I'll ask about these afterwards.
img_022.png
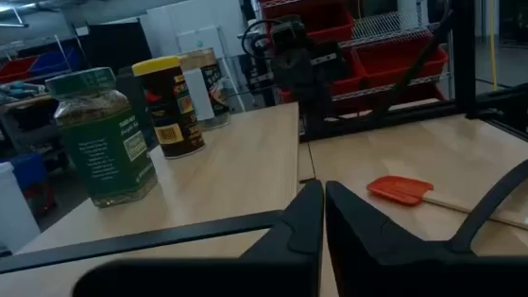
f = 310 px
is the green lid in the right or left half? left
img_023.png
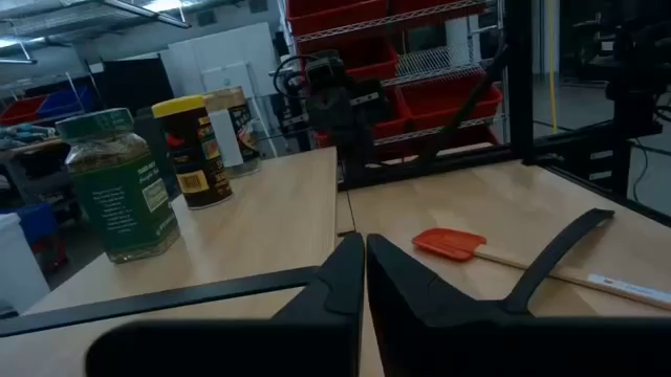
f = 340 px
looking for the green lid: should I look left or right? left
